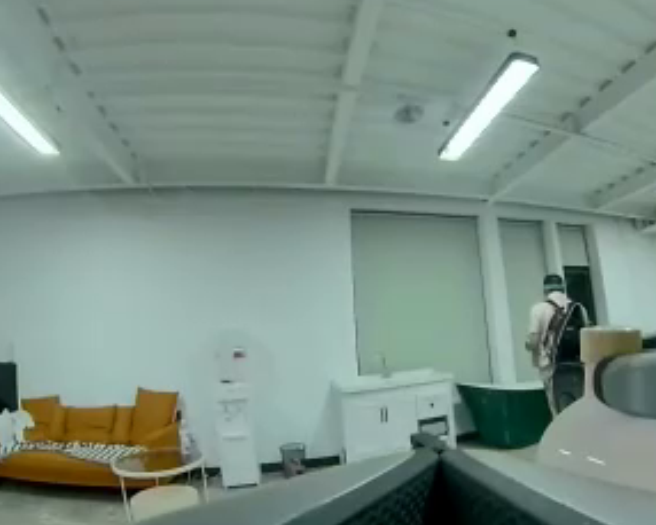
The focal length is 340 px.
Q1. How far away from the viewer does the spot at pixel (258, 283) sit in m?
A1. Looks like 3.78 meters.

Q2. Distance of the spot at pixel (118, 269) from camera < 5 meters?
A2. yes

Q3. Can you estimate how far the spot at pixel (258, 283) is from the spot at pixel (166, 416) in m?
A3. About 1.59 meters.

